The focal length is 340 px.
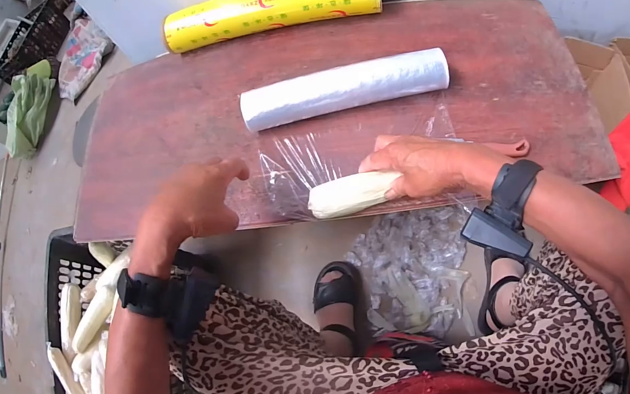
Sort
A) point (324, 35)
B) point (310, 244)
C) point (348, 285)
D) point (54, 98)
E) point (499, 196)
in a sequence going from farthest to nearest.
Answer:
point (54, 98) > point (310, 244) > point (348, 285) > point (324, 35) > point (499, 196)

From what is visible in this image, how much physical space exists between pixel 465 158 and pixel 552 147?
23.5 cm

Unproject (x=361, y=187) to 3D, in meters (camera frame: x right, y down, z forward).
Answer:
(0.056, -0.012, 0.407)

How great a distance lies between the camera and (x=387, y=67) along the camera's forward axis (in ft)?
1.40

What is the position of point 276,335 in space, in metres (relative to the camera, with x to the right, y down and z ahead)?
(-0.052, 0.175, 0.402)

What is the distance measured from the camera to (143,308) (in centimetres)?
25.4

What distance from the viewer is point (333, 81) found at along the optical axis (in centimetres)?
44.0

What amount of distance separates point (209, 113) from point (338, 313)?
0.43 metres

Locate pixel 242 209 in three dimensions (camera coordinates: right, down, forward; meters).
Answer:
(-0.106, 0.018, 0.482)

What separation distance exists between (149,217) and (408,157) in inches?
10.33

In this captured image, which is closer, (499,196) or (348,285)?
(499,196)

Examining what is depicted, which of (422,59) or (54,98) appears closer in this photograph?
(422,59)

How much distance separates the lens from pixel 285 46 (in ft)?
1.85

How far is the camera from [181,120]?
56.8cm

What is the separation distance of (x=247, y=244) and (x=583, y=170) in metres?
0.69

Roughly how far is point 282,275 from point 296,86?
0.44m

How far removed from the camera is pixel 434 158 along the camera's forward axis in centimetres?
31.8

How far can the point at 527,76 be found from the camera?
443 millimetres

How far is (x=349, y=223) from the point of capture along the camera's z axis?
750 mm

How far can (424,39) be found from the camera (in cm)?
50.4

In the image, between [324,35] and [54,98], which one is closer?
[324,35]

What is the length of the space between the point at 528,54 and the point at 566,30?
0.29m

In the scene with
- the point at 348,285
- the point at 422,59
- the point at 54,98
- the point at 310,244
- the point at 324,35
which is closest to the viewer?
the point at 422,59
